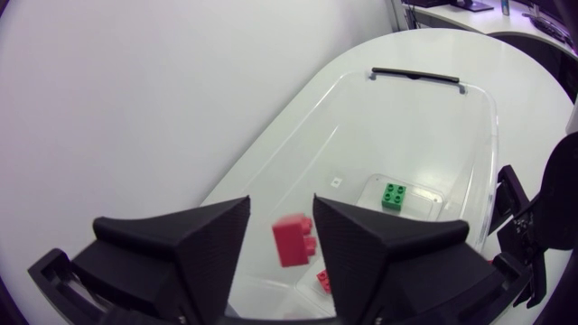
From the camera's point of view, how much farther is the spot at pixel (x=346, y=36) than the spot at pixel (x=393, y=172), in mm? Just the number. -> 463
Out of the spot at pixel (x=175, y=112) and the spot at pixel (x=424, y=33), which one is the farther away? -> spot at pixel (x=424, y=33)
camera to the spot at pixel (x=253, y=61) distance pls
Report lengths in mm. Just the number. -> 502
